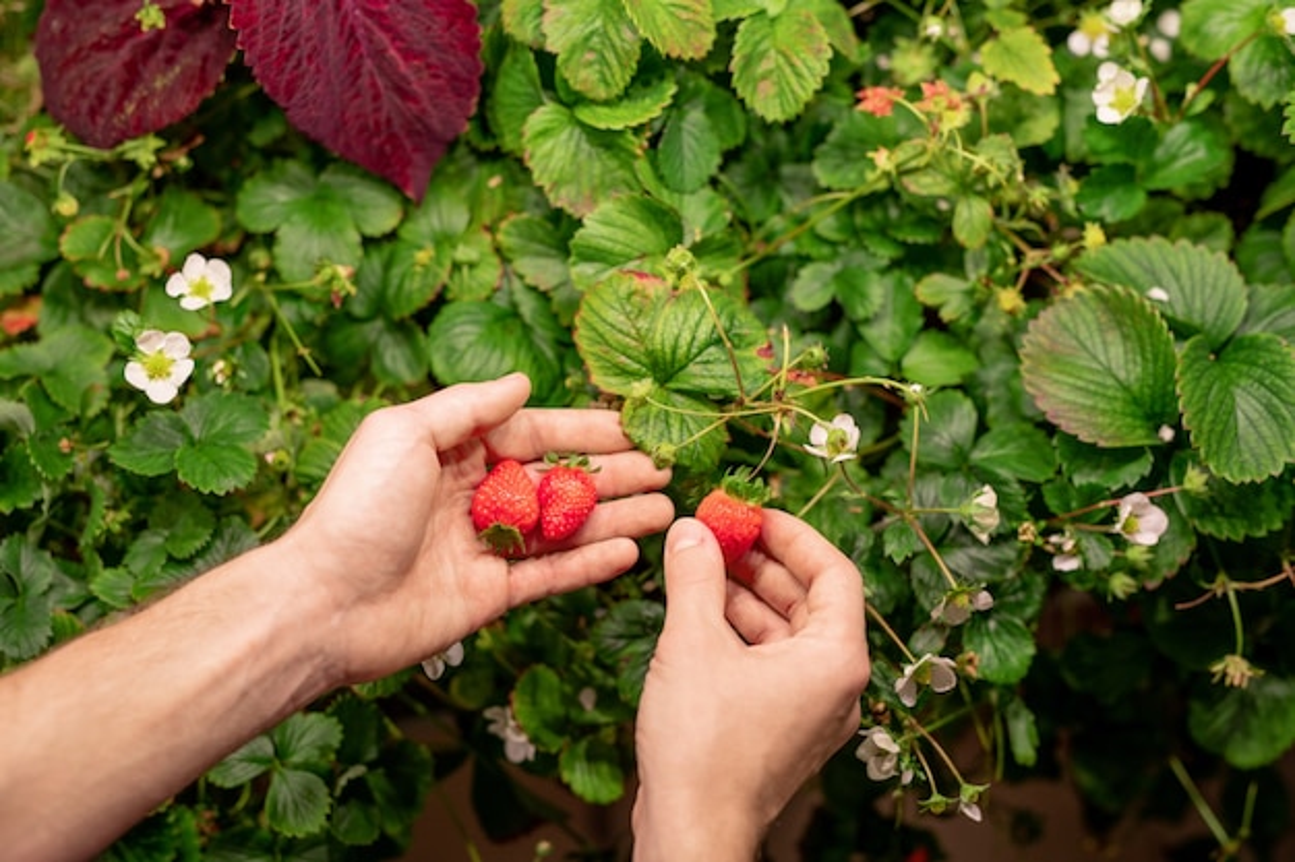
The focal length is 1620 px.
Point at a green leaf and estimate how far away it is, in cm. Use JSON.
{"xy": [667, 337], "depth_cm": 64.5}
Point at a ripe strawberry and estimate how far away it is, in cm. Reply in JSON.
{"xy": [505, 509], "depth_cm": 63.7}
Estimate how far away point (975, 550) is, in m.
0.666
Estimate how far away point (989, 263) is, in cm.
72.5
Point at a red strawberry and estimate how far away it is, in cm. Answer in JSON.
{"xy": [735, 513], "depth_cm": 62.9}
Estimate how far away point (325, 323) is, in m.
0.751
